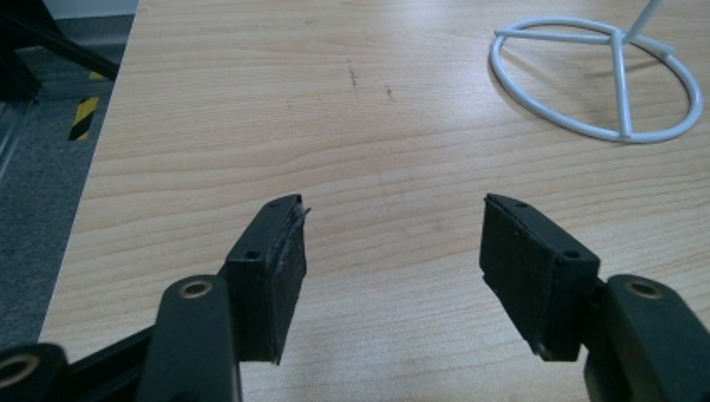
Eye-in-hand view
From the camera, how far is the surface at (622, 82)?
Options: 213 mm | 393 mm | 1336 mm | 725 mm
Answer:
213 mm
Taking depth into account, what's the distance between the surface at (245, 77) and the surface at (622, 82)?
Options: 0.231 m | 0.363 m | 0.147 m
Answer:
0.231 m
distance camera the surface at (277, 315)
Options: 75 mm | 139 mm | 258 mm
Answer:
75 mm
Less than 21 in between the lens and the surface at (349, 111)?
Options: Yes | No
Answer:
Yes
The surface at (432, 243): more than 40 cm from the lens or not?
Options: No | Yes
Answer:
No
